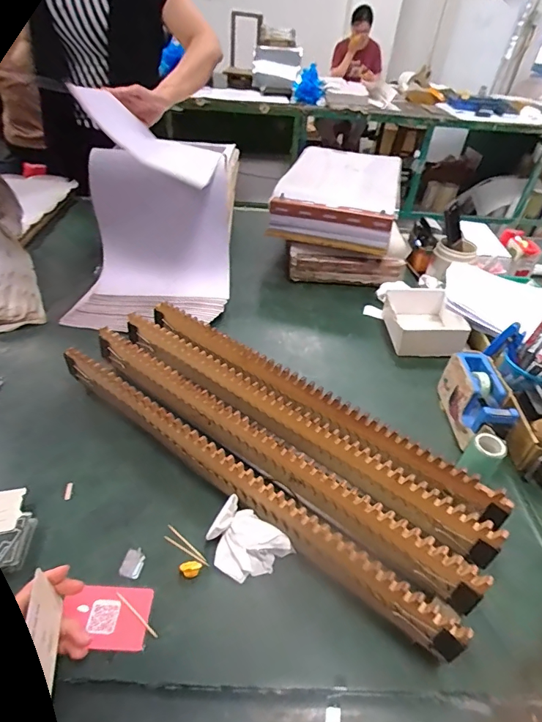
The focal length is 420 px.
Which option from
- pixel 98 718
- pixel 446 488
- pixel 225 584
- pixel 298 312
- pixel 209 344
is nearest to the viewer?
pixel 98 718

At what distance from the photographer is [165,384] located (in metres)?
0.57

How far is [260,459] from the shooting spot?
1.686 feet

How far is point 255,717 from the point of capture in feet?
1.19

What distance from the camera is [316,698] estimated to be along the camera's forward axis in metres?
0.37

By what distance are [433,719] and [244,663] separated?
173 mm

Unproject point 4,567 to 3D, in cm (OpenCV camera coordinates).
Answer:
(-26.6, 20.7, 41.7)

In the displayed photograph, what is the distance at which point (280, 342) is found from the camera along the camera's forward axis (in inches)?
29.46

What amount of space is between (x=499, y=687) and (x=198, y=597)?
0.969ft

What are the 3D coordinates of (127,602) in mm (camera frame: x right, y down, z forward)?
(-143, 240, 416)

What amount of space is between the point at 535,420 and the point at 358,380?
0.835 ft

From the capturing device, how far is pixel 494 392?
0.58 m

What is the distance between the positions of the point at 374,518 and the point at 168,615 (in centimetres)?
22.6

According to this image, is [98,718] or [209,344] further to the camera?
[209,344]

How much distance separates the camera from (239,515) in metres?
0.46

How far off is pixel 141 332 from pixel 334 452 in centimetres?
35.7

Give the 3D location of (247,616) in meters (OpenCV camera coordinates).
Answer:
(-0.024, 0.256, 0.419)

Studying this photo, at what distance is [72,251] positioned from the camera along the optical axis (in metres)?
0.97

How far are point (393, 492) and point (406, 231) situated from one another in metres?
0.93

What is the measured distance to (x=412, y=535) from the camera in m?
0.41

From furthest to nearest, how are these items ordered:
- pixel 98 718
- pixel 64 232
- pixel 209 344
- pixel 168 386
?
1. pixel 64 232
2. pixel 209 344
3. pixel 168 386
4. pixel 98 718

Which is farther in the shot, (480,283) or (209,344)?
(480,283)

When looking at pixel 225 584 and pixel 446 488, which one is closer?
pixel 225 584
